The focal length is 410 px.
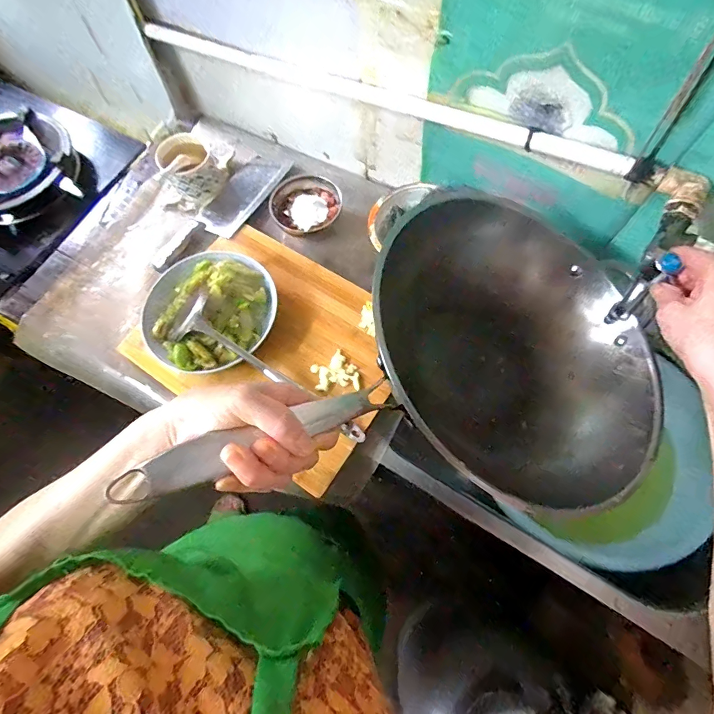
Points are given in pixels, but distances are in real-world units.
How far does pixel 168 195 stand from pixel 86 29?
401mm

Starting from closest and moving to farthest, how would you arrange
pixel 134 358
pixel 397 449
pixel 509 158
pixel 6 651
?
pixel 6 651 → pixel 509 158 → pixel 134 358 → pixel 397 449

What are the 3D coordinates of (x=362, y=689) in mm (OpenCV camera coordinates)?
(3, 177, 218)

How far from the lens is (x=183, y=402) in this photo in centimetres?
27.2

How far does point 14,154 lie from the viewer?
2.596 ft

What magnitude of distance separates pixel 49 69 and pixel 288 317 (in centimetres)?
73.2

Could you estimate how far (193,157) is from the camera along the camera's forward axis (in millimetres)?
670

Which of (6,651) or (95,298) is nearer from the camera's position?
(6,651)

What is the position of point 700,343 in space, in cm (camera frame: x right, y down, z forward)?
(25.5, -1.0, 30.3)

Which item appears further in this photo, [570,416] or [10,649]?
[570,416]

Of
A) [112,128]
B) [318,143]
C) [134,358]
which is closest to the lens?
[134,358]

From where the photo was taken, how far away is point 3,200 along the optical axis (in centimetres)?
70.1

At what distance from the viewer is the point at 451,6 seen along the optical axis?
0.434 metres

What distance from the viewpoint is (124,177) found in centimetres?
74.7

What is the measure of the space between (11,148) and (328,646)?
1016 millimetres

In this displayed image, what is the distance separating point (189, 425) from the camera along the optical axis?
0.876 ft

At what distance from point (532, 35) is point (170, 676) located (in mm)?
587

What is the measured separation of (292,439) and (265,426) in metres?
0.020

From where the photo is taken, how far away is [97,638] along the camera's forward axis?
20.1 centimetres

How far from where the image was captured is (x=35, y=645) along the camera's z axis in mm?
195

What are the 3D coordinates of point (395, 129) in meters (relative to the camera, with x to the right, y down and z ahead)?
(0.057, -0.337, 0.606)

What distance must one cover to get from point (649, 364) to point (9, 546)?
62.3 cm

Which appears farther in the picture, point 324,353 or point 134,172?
point 134,172
